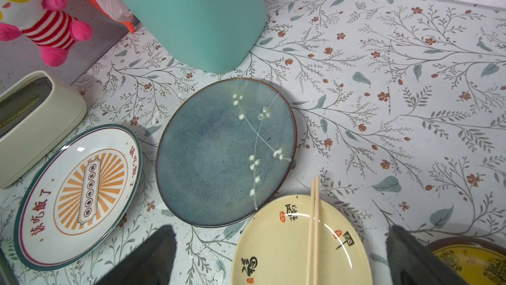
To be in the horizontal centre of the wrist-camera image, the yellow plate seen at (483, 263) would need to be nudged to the left.
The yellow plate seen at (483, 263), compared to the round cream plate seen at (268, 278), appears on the right side in the image.
